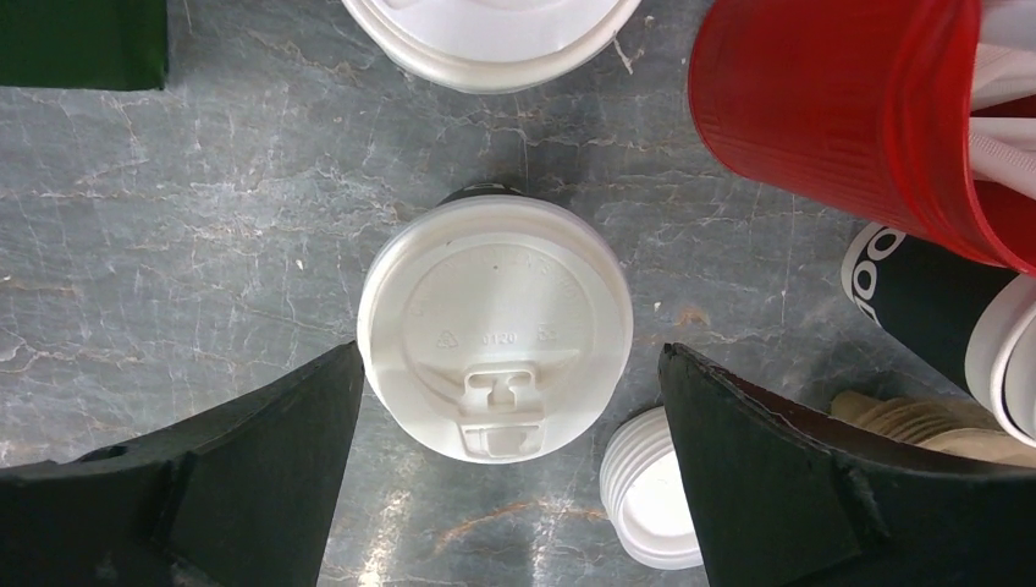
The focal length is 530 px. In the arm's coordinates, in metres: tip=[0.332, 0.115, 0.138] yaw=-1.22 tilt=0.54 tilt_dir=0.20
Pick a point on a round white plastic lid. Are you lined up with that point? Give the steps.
Round white plastic lid: at (494, 321)
Going straight down, the gripper lands at: (506, 334)
Error right in the image ≈ -0.003 m
Error up in the image ≈ 0.005 m
Image right, in the arm's axes = (cos(yaw), sin(yaw)) = (cos(-1.22), sin(-1.22)) = (0.344, -0.939)
Image up, in the arm's axes = (-sin(yaw), cos(yaw)) = (0.939, 0.344)
Move = error right × image right + error up × image up = -0.003 × (0.344, -0.939) + 0.005 × (0.939, 0.344) = (0.004, 0.005) m
New position = tip + move = (0.332, 0.115) + (0.004, 0.005) = (0.336, 0.120) m
Length of the move = √(0.004² + 0.005²) = 0.006 m
Lined up (within 0.02 m)? 0.006 < 0.02, so yes
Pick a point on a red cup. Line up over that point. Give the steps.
Red cup: at (828, 84)
Going straight down, the gripper lands at: (506, 334)
Error right in the image ≈ 0.094 m
Error up in the image ≈ 0.072 m
Image right, in the arm's axes = (cos(yaw), sin(yaw)) = (cos(-1.22), sin(-1.22)) = (0.344, -0.939)
Image up, in the arm's axes = (-sin(yaw), cos(yaw)) = (0.939, 0.344)
Move = error right × image right + error up × image up = 0.094 × (0.344, -0.939) + 0.072 × (0.939, 0.344) = (0.100, -0.063) m
New position = tip + move = (0.332, 0.115) + (0.100, -0.063) = (0.432, 0.052) m
Length of the move = √(0.100² + (-0.063)²) = 0.118 m
Lined up before moving (within 0.02 m)? 0.118 ≥ 0.02, so no
